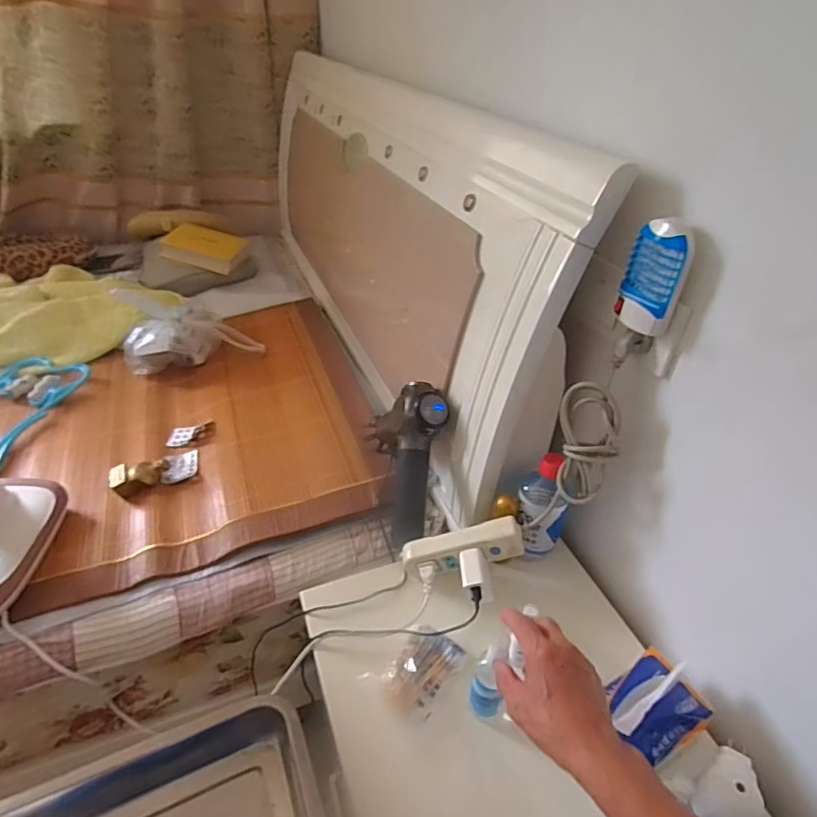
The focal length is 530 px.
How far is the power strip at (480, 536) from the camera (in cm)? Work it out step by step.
Edge pixels: (401, 559), (522, 535)
Actual span: about 17.4 cm
Span in pixels = sqrt((522 - 401)^2 + (559 - 535)^2) = 123 px
Distance from the camera = focal length * actual span / span in pixels = 530 * 17.4 / 123 = 75.0 cm
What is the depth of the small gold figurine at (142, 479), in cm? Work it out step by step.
Edge pixels: (108, 476), (166, 469)
Actual span: about 10.6 cm
Span in pixels = sqrt((166 - 108)^2 + (476 - 469)^2) = 58 px
Distance from the camera = focal length * actual span / span in pixels = 530 * 10.6 / 58 = 96.9 cm
